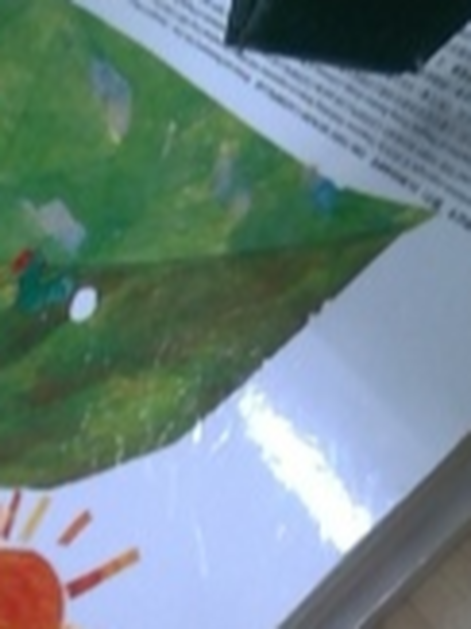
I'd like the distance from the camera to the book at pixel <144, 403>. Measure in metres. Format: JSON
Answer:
{"estimate_m": 0.104}
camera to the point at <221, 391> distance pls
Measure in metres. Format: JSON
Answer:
{"estimate_m": 0.099}
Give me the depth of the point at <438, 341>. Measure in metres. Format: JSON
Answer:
{"estimate_m": 0.089}
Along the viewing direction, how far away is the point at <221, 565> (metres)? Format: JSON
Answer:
{"estimate_m": 0.097}
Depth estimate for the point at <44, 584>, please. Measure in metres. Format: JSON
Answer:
{"estimate_m": 0.100}
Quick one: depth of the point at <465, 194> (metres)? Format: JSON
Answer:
{"estimate_m": 0.095}
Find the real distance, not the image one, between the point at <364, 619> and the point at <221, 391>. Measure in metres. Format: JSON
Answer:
{"estimate_m": 0.037}
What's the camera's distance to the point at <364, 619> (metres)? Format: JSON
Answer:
{"estimate_m": 0.107}
